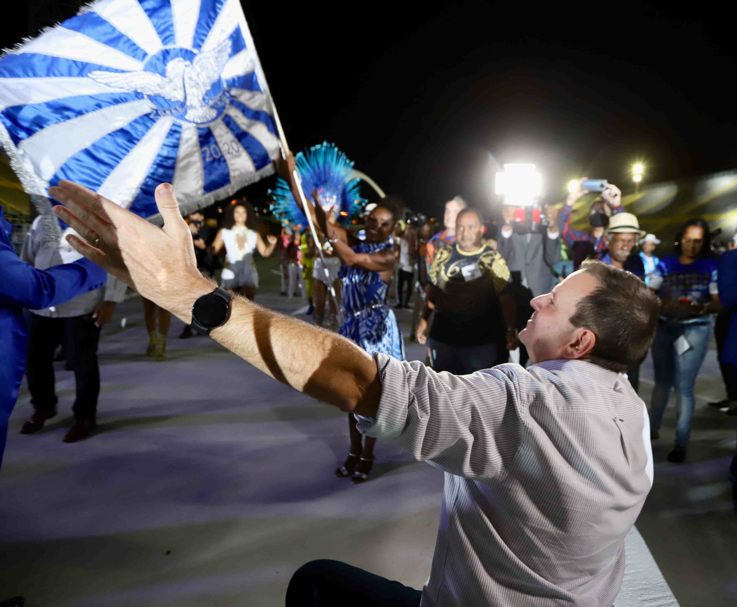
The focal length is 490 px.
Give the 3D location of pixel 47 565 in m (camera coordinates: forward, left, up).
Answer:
(2.49, 1.63, -1.33)

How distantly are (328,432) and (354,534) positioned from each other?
147cm

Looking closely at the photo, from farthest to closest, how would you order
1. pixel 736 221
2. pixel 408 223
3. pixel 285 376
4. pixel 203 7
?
pixel 408 223 > pixel 736 221 > pixel 203 7 > pixel 285 376

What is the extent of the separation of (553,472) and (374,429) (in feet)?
1.30

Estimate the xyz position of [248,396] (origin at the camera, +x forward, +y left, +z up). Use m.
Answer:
(5.07, 1.24, -0.96)

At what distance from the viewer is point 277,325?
103 cm

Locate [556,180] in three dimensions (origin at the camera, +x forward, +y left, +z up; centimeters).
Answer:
(2439, -934, 609)

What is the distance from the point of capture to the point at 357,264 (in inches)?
135

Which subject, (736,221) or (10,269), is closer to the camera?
(10,269)

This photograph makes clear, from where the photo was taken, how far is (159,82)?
2.12 m

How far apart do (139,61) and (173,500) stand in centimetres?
249

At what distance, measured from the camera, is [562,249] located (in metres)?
6.73

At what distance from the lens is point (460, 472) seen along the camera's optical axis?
1037 mm

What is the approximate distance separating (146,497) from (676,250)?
14.7 ft

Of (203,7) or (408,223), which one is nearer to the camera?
(203,7)

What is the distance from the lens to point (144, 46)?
6.73 feet

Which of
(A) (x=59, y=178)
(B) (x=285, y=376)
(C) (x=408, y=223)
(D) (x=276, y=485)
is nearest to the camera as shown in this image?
(B) (x=285, y=376)

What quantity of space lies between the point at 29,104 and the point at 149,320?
16.8 ft

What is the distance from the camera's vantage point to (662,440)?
13.5 ft

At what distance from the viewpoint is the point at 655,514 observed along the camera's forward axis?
3.09m

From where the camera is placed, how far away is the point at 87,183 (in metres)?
1.94

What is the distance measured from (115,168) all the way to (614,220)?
4.01 m

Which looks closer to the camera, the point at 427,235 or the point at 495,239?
the point at 495,239
